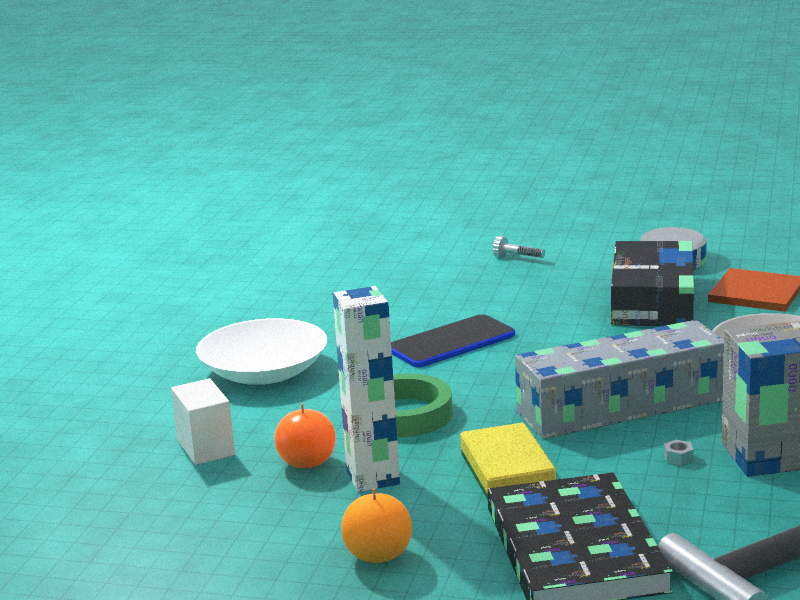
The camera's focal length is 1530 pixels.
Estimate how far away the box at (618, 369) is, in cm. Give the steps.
Physical size ≈ 9.0 cm
Edge pixels: (612, 336), (629, 420)
Apparent size = √((629 - 612)² + (420 - 336)²) = 86 px
Depth = focal length × physical size / apparent size = 1530 × 9.0 / 86 = 160.1 cm
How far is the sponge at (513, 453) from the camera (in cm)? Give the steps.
Physical size ≈ 7.1 cm
Edge pixels: (469, 467), (540, 446)
Apparent size = √((540 - 469)² + (467 - 446)²) = 74 px
Depth = focal length × physical size / apparent size = 1530 × 7.1 / 74 = 146.8 cm
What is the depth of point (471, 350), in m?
1.749
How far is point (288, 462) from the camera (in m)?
1.498
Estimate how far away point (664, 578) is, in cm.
126.9
